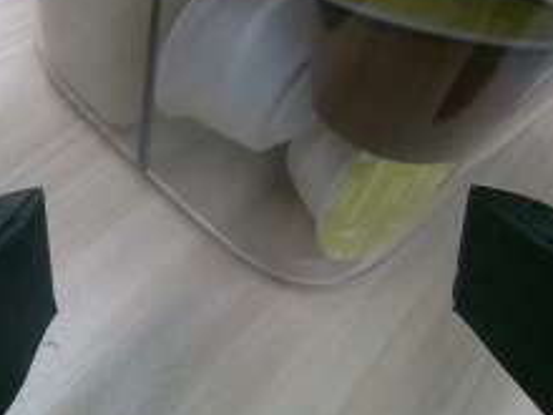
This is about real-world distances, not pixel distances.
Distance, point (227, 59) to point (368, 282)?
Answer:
8.6 cm
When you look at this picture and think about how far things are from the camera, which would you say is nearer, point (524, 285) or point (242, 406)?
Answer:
point (524, 285)
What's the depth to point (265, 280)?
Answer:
16.6 cm
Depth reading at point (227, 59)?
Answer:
12.7 cm
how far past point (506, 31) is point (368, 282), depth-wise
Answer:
8.5 cm
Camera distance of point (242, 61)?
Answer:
12.7 cm
